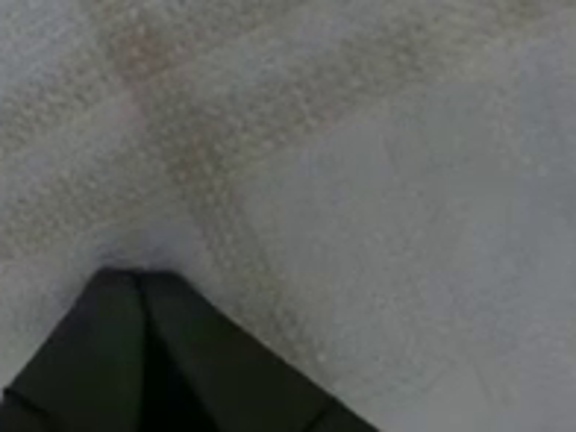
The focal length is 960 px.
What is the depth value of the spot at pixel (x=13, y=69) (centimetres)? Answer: It's 9.5 cm away.
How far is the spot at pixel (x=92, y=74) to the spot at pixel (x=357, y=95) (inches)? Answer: Somewhere around 1.1 in.
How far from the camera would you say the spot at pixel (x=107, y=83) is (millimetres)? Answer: About 97 mm from the camera.
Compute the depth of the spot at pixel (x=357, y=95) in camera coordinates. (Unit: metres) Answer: It's 0.100 m away.
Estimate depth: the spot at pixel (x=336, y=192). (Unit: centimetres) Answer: Its depth is about 10.6 cm.
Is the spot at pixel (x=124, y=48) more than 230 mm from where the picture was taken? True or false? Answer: false
